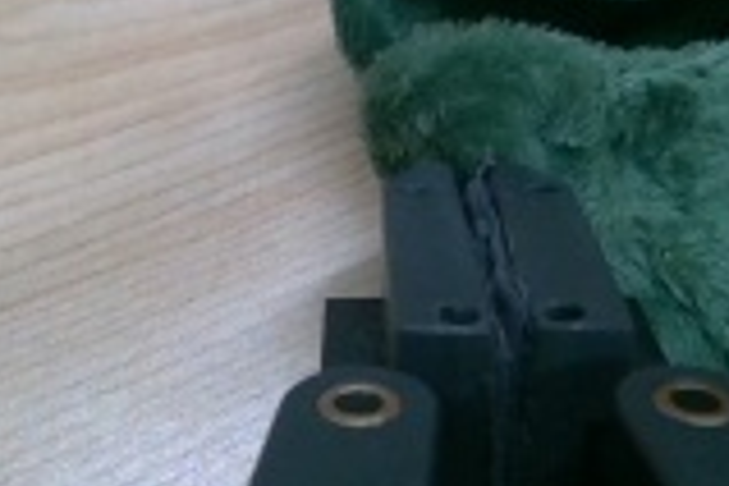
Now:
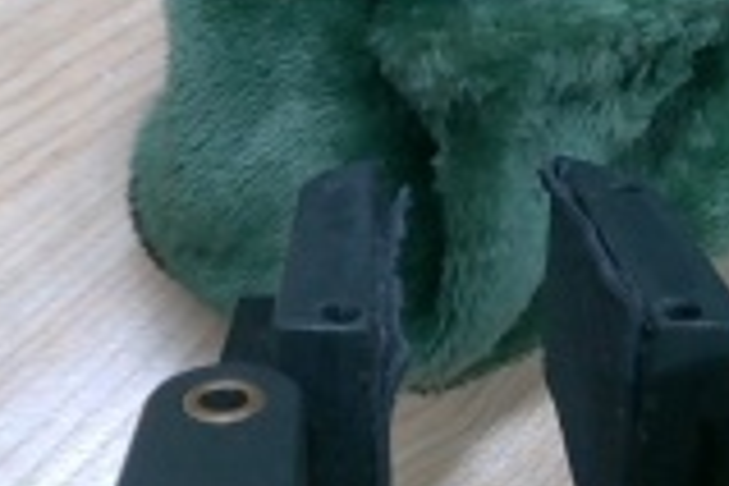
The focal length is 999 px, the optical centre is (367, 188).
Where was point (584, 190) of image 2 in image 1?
on the gripper
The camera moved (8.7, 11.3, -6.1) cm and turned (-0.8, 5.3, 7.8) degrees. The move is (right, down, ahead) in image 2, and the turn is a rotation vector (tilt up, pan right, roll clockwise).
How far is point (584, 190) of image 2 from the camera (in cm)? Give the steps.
Same point in image 1: it moves with the camera, so can't triangulate
Depth by eye ≈ 9.3 cm
